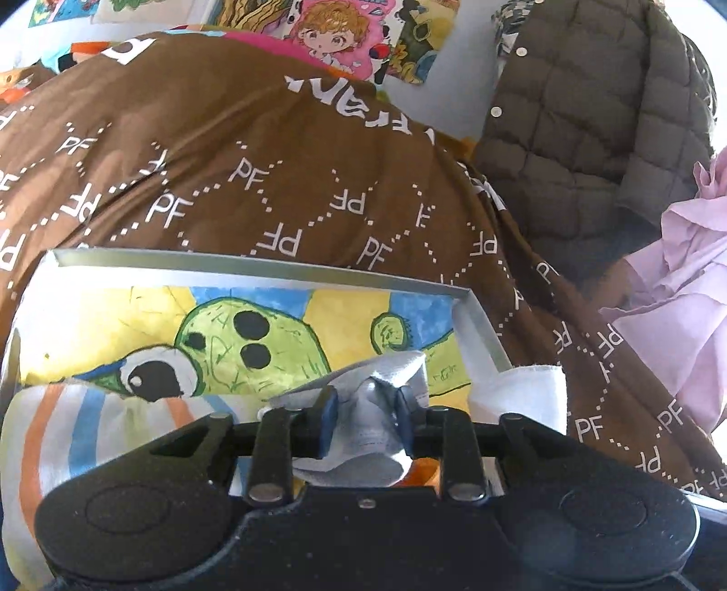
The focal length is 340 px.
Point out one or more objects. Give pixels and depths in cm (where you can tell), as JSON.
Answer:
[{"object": "shallow grey-rimmed tray", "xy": [255, 266], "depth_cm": 23.0}, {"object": "crumpled grey cloth", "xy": [376, 390], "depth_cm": 13.5}, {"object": "dark quilted jacket", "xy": [581, 118], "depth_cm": 41.3}, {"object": "white cloth", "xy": [522, 390], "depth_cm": 17.1}, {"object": "pink garment", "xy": [682, 282]}]

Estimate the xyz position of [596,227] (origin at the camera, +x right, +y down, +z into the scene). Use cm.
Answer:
(35.3, -13.2, 42.6)

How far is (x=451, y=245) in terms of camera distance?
14.00 inches

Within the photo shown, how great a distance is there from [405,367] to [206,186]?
219mm

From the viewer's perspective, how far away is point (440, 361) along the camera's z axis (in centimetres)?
28.9

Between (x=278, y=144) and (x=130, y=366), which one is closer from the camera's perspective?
(x=130, y=366)

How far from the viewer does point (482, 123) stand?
788 millimetres

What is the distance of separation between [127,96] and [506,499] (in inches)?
15.14

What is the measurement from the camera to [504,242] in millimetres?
405

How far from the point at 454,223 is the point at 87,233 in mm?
351

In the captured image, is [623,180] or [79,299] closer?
[79,299]

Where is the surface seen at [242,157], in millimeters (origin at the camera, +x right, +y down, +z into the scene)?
(-110, -136, 263)

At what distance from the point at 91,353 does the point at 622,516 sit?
255 mm

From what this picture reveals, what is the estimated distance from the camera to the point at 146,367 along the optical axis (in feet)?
0.586

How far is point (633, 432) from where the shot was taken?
0.240 meters

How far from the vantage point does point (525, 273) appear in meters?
0.374

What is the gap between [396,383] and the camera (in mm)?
141

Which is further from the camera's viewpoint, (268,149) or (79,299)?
(268,149)
